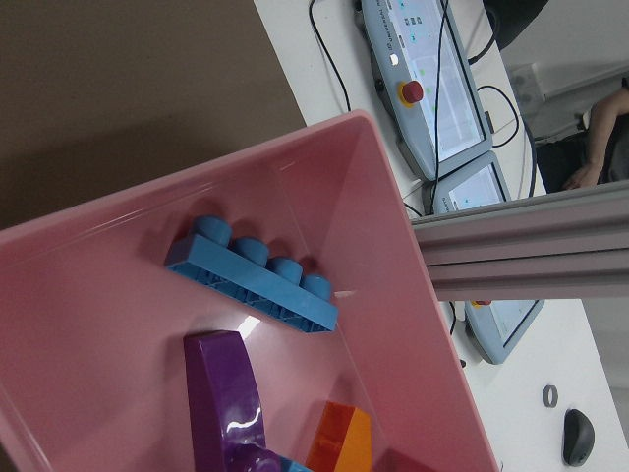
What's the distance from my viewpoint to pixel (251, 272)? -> 0.33m
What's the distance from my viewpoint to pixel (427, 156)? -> 0.62m
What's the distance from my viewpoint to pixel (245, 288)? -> 0.35m
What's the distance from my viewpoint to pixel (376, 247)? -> 0.36m
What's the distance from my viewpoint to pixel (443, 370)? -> 0.36m
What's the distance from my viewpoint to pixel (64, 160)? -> 0.30m
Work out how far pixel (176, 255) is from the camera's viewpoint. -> 0.31m
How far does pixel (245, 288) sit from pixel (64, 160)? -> 0.15m
